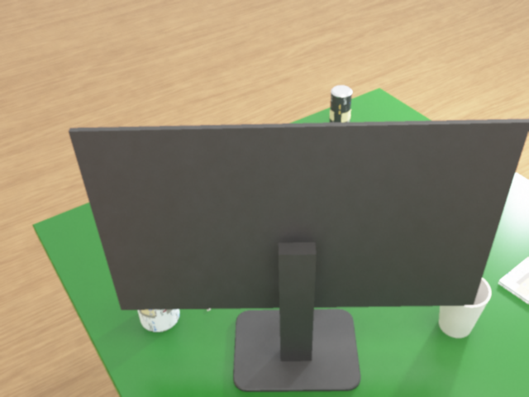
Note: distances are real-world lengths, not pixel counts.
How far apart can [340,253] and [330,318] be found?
0.826 ft

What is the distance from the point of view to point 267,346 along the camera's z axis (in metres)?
1.066

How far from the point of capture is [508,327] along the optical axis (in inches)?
43.12

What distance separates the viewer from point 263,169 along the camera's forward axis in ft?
2.610

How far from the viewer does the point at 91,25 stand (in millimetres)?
3894

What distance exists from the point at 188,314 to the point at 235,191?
1.337 ft

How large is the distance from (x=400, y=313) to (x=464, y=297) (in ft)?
0.600

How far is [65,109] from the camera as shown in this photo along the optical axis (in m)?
3.119

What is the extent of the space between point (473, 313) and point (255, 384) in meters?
0.392

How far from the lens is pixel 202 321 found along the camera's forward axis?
44.29 inches

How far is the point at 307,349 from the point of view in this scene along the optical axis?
40.08 inches

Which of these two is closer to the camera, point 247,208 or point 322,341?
point 247,208

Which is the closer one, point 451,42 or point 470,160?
point 470,160

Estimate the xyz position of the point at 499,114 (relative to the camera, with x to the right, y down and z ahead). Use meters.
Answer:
(1.177, -0.420, 2.968)

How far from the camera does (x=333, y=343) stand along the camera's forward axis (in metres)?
1.067

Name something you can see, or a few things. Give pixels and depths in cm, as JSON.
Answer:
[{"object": "can", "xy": [340, 104], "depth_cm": 148.6}]

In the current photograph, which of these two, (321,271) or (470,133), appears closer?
(470,133)

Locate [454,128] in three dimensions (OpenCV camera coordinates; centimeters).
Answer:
(24.0, -8.8, 75.0)
